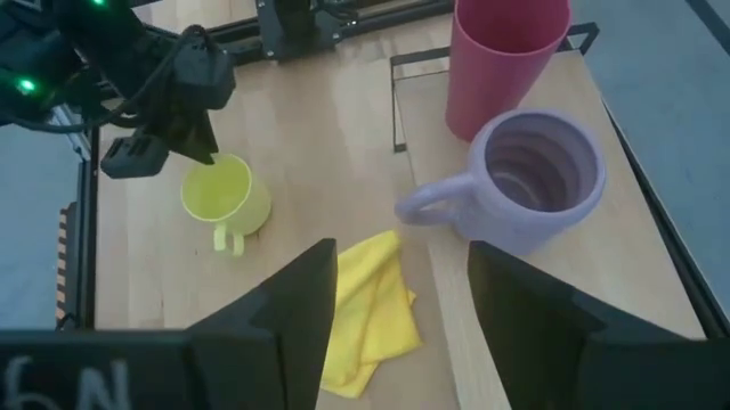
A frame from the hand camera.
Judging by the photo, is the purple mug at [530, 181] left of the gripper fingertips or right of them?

right

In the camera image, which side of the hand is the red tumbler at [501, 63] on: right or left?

right

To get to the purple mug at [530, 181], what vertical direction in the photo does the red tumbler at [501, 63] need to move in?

down

